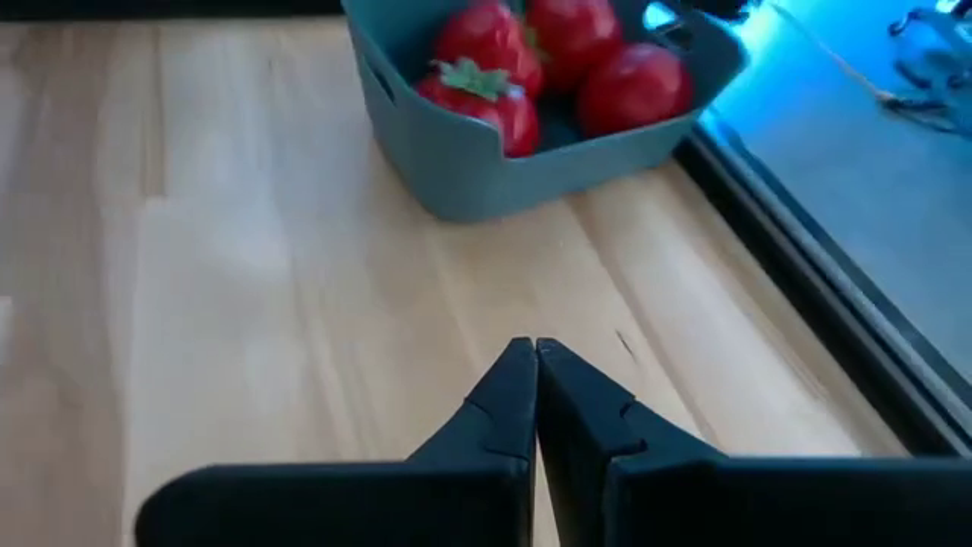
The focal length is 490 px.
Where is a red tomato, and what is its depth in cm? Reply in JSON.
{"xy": [635, 90], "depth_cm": 27.9}
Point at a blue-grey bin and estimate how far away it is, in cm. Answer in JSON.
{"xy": [474, 184], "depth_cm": 24.1}
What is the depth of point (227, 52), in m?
0.329
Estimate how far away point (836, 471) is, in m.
0.035
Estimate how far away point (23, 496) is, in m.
0.166
